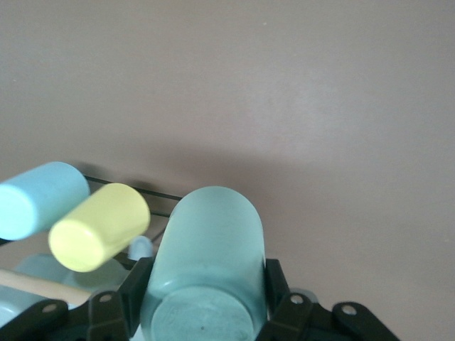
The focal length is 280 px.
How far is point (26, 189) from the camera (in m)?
0.27
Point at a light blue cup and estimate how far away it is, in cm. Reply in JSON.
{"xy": [204, 295], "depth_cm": 11.5}
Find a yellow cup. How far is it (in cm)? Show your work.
Location: (100, 227)
Endpoints: (81, 204), (118, 252)
Apparent span = √((118 − 81)² + (252 − 204)²) = 61 px
Real span ≈ 6.1 cm
Depth = focal length × real span ÷ apparent span = 280 × 6.1 ÷ 61 = 28.0 cm
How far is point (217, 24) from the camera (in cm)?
36.6
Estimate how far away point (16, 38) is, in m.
0.40
